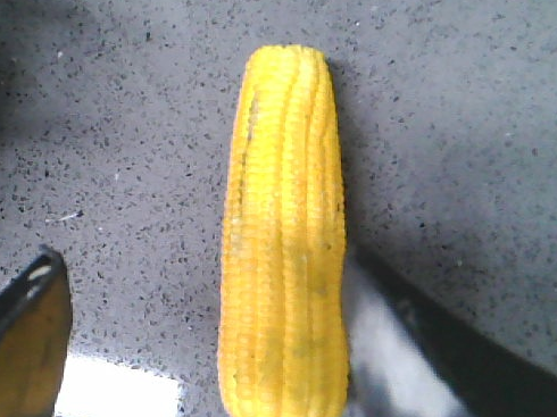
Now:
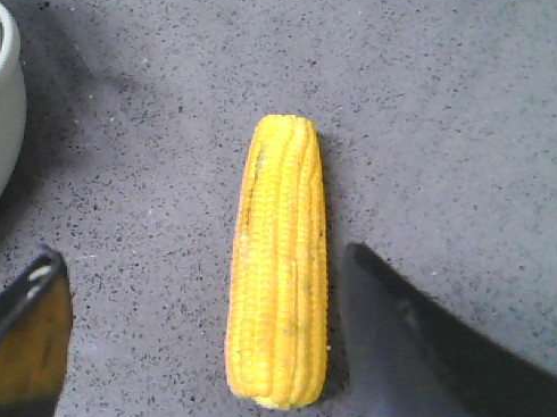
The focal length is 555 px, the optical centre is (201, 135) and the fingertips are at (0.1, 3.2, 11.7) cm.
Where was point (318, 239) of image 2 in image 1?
[335, 217]
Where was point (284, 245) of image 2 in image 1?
[291, 234]
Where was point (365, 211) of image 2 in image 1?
[391, 164]
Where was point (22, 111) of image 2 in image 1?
out of view
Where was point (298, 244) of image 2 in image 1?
[308, 230]
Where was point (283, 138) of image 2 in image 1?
[285, 80]
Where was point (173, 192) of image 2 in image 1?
[144, 149]
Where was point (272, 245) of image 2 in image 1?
[274, 234]
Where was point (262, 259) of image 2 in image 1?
[261, 253]
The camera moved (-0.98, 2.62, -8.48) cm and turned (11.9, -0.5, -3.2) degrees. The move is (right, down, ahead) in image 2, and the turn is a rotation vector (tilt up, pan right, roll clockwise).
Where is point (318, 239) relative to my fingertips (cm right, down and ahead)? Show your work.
In image 1: (335, 217)
Lens distortion: small
Without the rotation = (335, 217) rotated by (-11.9, 0.5, 3.2) degrees = (339, 349)
Parallax in y = 349 - 239 = 110 px
Pixels from centre = 349 - 135 = 214 px
Depth = (focal length * move down - pixels from centre * move ahead) / parallax = (555 * 2.62 - 214 * (-8.48)) / 110 = (1454.1 - (-1814.72)) / 110 = 3268.82 / 110 = 29.7 cm
Right of the camera = (x - centre x) * depth / focal length = (318 - 201) * 29.7 / 555 = 6.3 cm
Down from the camera = (y - centre y) * depth / focal length = (239 - 135) * 29.7 / 555 = 5.6 cm
Offset = (right, down, depth) - fingertips = (6.3, 5.6, 29.7) - (0.1, 3.2, 11.7) = (6.2, 2.4, 18.0) cm
Between the fingers? no
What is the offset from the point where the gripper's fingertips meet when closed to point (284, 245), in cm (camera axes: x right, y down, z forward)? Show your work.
In image 1: (291, 234)
Lens distortion: small
Without the rotation = (291, 234) rotated by (-11.9, 0.5, 3.2) degrees = (292, 365)
Parallax in y = 365 - 245 = 120 px
Pixels from centre = 365 - 135 = 230 px
Depth = (focal length * move down - pixels from centre * move ahead) / parallax = (555 * 2.62 - 230 * (-8.48)) / 120 = (1454.1 - (-1950.4)) / 120 = 3404.5 / 120 = 28.4 cm
Right of the camera = (x - centre x) * depth / focal length = (284 - 201) * 28.4 / 555 = 4.2 cm
Down from the camera = (y - centre y) * depth / focal length = (245 - 135) * 28.4 / 555 = 5.6 cm
Offset = (right, down, depth) - fingertips = (4.2, 5.6, 28.4) - (0.1, 3.2, 11.7) = (4.1, 2.4, 16.7) cm
Between the fingers? no
